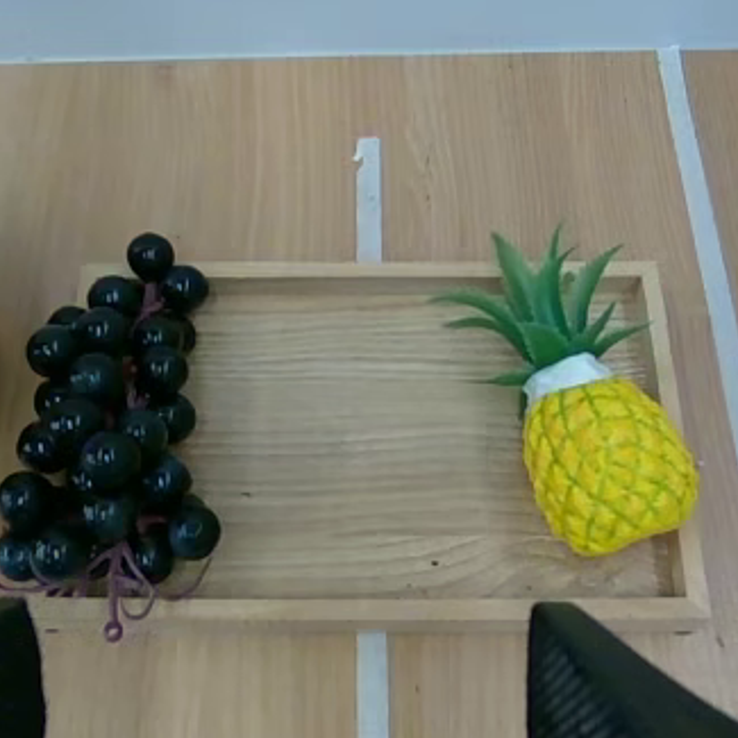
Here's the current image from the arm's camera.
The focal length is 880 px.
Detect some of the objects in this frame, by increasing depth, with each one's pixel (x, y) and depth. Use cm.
1. yellow toy pineapple: [607, 466], 31.4 cm
2. wooden tray: [350, 453], 37.6 cm

